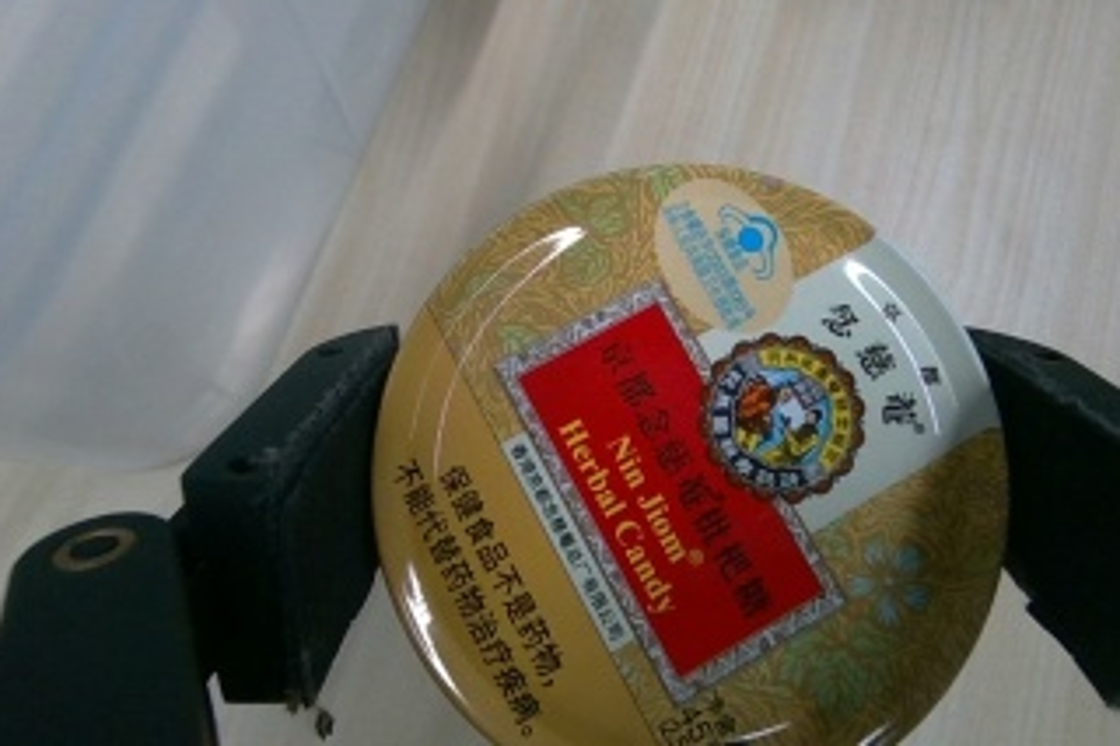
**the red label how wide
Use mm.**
Approx. 14 millimeters.

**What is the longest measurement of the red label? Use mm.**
Approx. 34 millimeters.

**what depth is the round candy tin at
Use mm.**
Approx. 78 millimeters.

